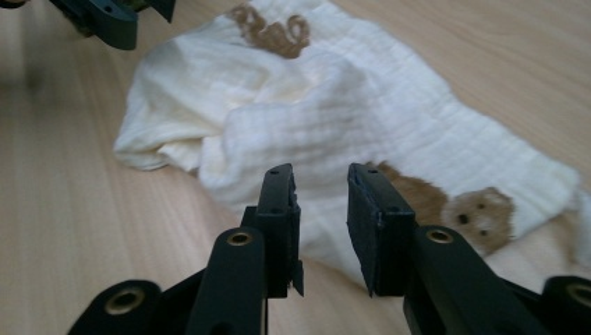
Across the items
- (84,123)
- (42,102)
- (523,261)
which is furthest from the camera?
(42,102)

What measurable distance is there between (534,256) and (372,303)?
0.074m

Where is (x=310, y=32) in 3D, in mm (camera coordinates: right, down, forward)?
(12, -102, 230)

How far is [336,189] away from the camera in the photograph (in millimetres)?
163

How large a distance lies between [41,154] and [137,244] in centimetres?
12.3

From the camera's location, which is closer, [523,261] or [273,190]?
[273,190]

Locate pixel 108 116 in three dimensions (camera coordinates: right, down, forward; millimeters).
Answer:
(-142, -38, 229)

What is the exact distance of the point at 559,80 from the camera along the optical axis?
175mm

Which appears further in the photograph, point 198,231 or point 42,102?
point 42,102

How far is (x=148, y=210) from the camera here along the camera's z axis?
0.589ft

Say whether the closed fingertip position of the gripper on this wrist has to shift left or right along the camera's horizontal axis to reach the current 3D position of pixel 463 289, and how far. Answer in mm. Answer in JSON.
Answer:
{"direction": "right", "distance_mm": 21}

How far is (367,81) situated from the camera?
0.192 metres

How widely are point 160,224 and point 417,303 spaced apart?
0.485 feet

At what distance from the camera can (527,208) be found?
0.143 m

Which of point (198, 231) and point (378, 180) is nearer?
point (378, 180)

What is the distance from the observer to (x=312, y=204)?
15.9 centimetres

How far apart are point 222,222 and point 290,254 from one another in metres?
0.100

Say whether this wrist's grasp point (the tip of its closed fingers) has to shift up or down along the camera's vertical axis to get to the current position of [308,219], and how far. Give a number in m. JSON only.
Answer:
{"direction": "down", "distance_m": 0.020}

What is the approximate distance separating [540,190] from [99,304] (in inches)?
7.08

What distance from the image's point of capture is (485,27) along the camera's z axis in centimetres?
20.6

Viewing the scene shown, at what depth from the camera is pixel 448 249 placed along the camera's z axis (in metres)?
0.065

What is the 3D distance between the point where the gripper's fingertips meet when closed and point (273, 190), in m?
0.033

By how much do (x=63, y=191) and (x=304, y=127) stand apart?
16.8 centimetres

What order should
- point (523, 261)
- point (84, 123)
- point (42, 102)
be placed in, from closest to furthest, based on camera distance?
point (523, 261), point (84, 123), point (42, 102)

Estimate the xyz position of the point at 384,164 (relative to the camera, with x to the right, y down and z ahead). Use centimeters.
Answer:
(4.9, -0.2, 16.8)

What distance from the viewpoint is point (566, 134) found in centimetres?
15.8

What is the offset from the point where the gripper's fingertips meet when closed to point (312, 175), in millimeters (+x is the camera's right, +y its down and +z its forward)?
(1, -2, 49)
